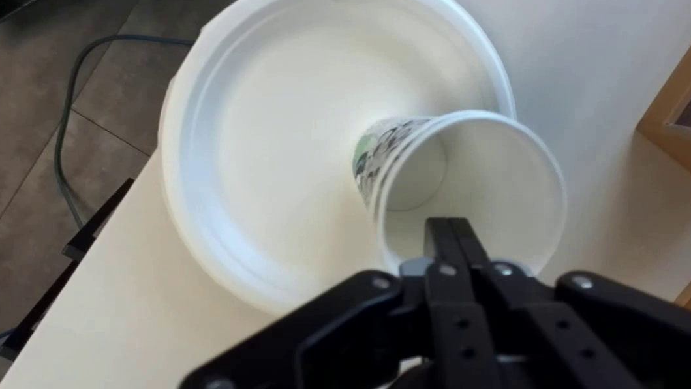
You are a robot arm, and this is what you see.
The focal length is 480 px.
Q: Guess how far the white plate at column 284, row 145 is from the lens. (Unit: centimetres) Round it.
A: It's roughly 30 centimetres from the lens.
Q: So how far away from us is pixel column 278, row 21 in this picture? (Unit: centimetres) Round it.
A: Maybe 27 centimetres.
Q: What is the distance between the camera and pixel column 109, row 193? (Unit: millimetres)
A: Maybe 1133 millimetres.
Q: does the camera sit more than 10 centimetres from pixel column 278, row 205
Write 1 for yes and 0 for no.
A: 1
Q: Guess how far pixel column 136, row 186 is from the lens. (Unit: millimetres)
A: Estimated at 300 millimetres.
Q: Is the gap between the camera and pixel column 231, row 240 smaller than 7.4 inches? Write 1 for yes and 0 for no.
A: 0
